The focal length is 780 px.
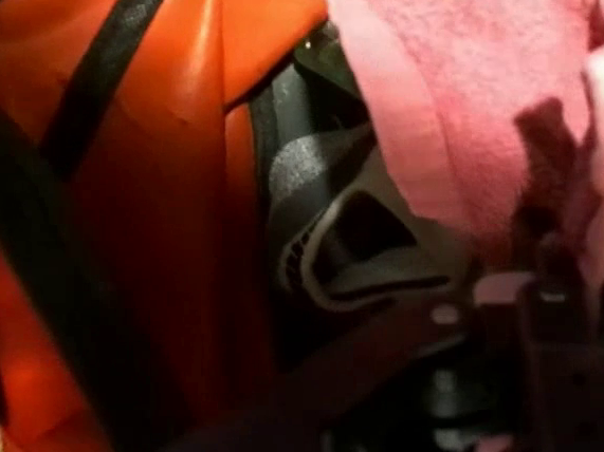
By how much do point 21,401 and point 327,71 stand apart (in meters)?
0.141

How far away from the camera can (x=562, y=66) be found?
156mm

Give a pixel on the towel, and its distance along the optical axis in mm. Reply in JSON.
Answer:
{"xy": [474, 67], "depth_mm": 158}

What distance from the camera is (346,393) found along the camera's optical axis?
102mm

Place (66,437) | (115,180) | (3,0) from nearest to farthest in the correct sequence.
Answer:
(66,437) → (3,0) → (115,180)

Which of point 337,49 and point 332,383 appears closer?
point 332,383

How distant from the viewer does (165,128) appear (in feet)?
0.837

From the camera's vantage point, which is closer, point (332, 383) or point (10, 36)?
point (332, 383)

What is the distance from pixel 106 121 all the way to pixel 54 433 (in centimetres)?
9.5

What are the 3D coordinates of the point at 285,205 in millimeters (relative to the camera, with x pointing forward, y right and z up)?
(286, -6, 8)

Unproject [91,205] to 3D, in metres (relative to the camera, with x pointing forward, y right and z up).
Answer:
(0.257, -0.065, 0.007)

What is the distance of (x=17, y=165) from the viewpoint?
0.717 ft

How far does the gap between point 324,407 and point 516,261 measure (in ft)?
0.227

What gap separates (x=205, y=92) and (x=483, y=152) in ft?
0.409

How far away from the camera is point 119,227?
0.844 ft

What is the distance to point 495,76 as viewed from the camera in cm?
15.7

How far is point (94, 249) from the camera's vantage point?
217 millimetres

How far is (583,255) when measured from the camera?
0.137 metres
